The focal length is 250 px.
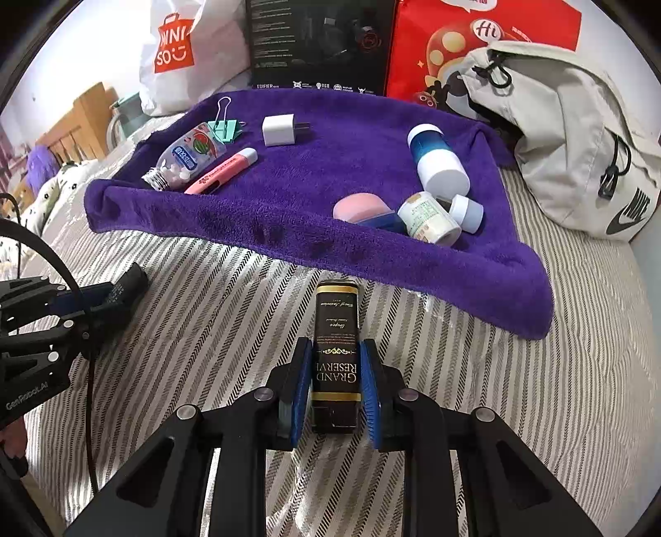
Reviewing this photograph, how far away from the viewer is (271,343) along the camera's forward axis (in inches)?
4.98

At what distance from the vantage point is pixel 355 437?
0.338ft

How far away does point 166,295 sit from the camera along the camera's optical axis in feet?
0.456

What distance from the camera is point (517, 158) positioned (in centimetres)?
20.2

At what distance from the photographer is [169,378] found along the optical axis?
11.2cm

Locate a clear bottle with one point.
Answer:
(186, 159)

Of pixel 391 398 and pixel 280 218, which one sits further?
pixel 280 218

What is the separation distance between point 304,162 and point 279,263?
0.334 ft

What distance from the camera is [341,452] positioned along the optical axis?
99 millimetres

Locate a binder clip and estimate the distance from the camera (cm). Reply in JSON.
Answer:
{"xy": [225, 123], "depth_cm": 21.3}

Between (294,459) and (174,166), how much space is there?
0.225 m

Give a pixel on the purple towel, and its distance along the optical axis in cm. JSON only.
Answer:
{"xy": [288, 215], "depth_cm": 12.2}

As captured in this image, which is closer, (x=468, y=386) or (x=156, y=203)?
(x=468, y=386)

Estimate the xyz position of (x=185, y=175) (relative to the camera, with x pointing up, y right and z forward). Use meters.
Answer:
(0.090, -0.129, 0.176)

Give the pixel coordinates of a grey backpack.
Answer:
(578, 132)

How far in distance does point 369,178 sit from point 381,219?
68 millimetres

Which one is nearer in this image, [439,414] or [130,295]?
[439,414]

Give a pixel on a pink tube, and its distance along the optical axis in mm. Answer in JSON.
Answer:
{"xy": [223, 171], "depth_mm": 178}

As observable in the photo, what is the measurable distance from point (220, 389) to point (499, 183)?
226 millimetres

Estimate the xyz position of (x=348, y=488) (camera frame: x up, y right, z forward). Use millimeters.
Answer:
(-97, 6, 89)

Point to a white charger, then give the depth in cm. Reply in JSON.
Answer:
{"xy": [279, 130], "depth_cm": 19.8}

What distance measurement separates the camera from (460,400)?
0.111m

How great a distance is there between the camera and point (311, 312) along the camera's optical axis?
0.136 m
